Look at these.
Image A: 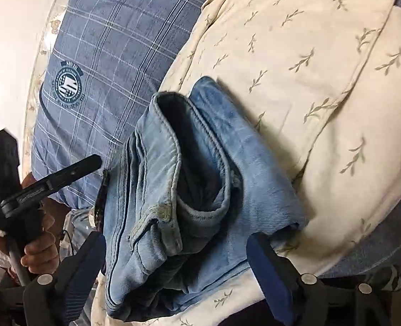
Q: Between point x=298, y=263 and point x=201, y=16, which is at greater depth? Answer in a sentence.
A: Point x=201, y=16 is further.
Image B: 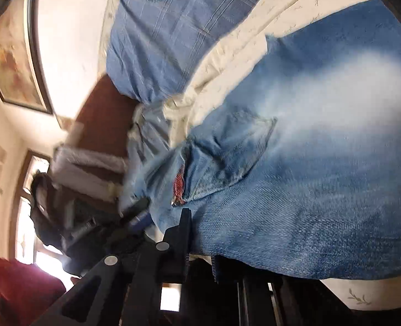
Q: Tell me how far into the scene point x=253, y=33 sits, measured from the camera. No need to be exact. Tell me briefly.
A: 9 in from the camera.
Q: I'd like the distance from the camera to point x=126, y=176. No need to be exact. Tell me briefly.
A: Looks like 25 in.
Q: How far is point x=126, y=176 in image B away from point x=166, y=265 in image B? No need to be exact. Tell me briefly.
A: Estimated: 24 in.
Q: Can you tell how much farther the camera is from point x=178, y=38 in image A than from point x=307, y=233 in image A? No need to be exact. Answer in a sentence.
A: Point x=178, y=38 in image A is farther by 14 in.
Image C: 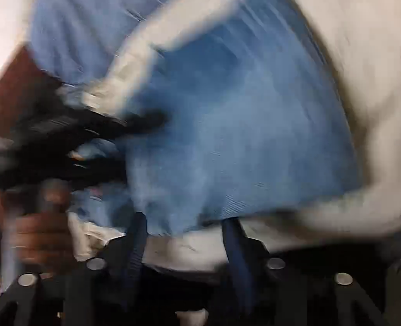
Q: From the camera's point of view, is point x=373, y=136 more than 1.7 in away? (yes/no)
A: yes
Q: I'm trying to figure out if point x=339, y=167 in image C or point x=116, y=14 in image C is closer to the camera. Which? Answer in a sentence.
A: Point x=339, y=167 in image C is closer to the camera.
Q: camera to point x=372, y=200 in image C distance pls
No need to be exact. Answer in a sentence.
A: I'd say 4 in.
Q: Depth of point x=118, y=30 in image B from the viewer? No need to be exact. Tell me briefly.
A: Estimated at 17 in.
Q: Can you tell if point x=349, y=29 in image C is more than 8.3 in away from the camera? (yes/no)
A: no
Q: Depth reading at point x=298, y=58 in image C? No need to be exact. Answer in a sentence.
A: It's roughly 5 in from the lens.
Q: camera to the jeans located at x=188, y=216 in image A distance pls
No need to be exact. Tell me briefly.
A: Somewhere near 5 in.
